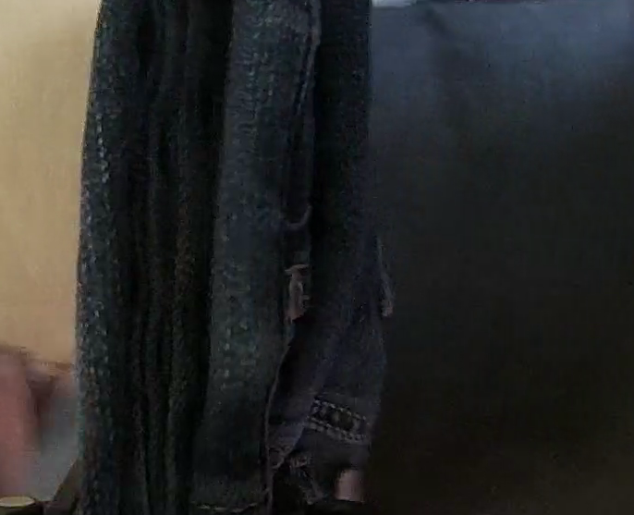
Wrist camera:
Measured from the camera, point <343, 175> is 99 mm away.
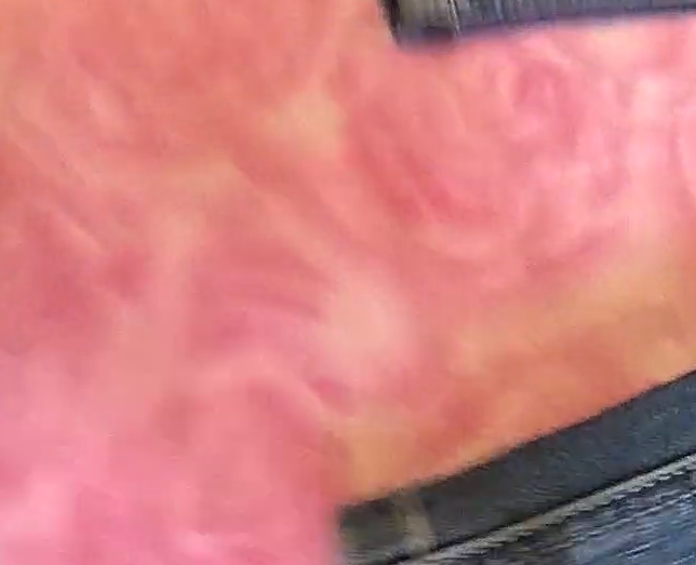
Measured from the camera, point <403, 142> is 246 mm away.
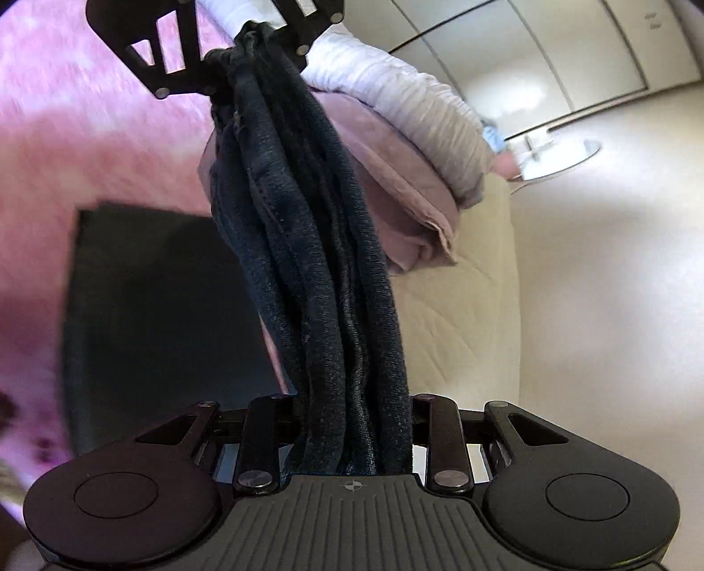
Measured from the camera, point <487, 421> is 81 mm away.
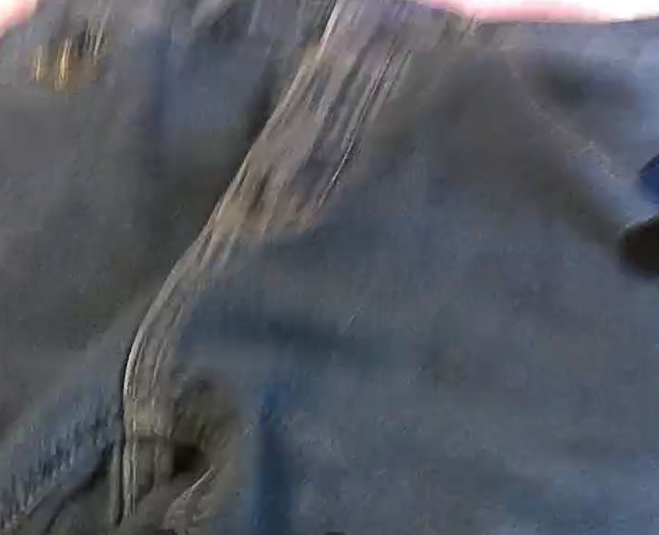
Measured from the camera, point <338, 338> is 184 mm away.
